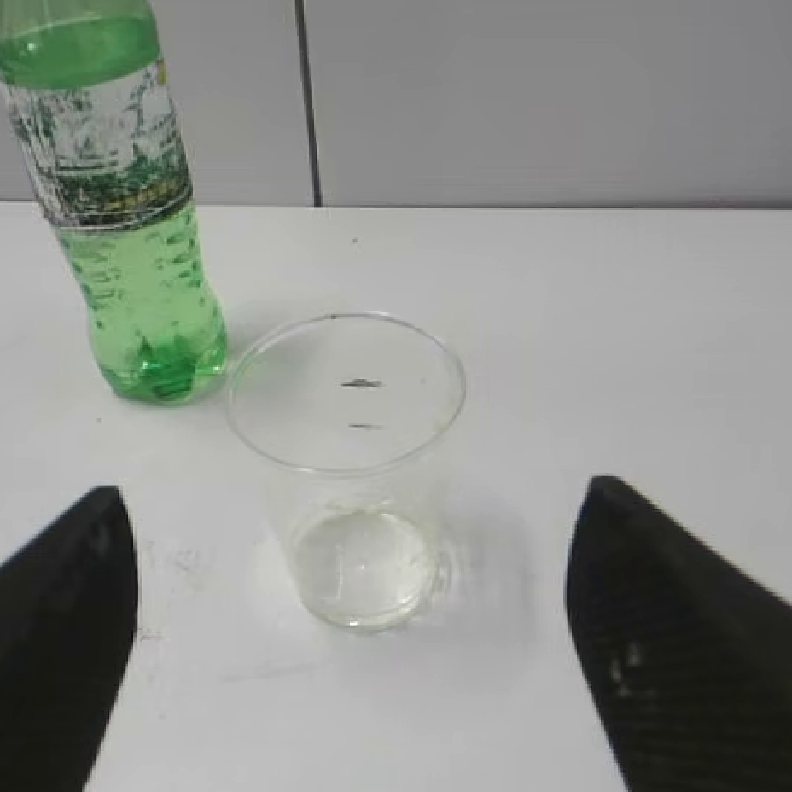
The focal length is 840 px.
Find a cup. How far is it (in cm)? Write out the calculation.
Position in the image: (343, 400)
Opposite edges: (312, 611), (358, 313)
Size in pixels = √((358 - 312)² + (611 - 313)²) = 302 px
True size ≈ 10.5 cm
Distance = focal length · true size / size in pixels = 840 · 10.5 / 302 = 29.2 cm
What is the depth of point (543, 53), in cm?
43.6
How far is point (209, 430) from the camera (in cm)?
37.0
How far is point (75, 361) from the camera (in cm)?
41.1
